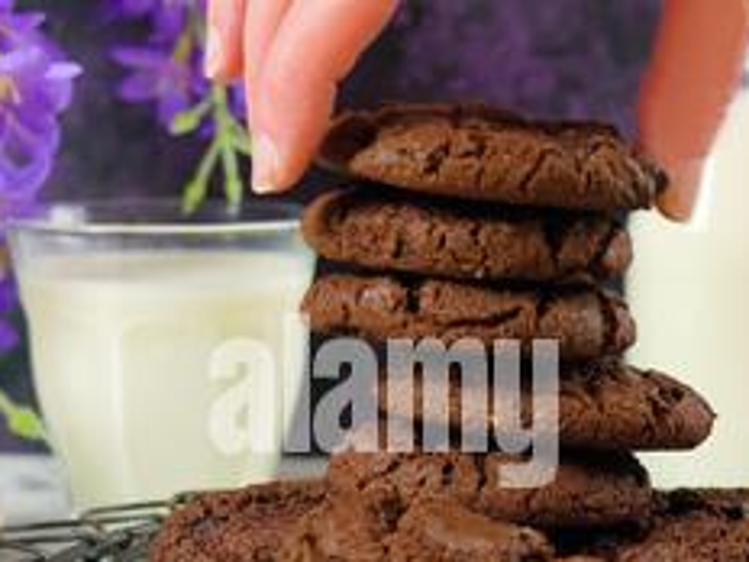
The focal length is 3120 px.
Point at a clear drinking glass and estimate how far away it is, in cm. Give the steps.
Position in the image: (163, 340)
Opposite edges: (156, 201), (172, 492)
Span in the image = √((172 − 156)² + (492 − 201)²) = 291 px
Physical span ≈ 9.1 cm
Distance from the camera = focal length × physical span / span in the image = 3120 × 9.1 / 291 = 97.6 cm
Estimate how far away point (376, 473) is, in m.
0.794
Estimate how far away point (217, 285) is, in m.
0.970
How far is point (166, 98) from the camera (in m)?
1.066
